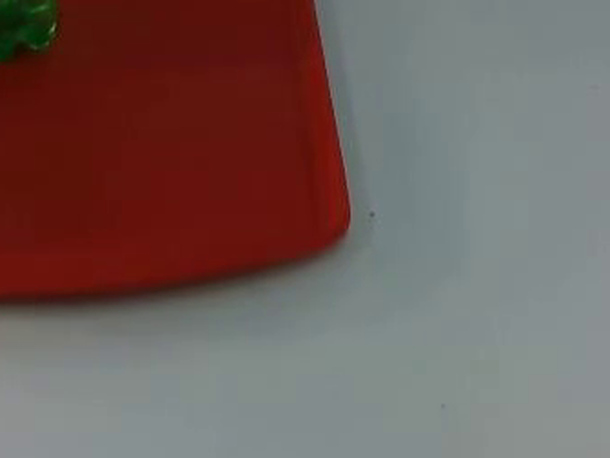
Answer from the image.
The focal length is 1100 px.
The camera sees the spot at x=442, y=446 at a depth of forty-five centimetres.
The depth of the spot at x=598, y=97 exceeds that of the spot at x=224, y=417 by fourteen centimetres.
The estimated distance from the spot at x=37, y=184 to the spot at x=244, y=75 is thirteen centimetres.
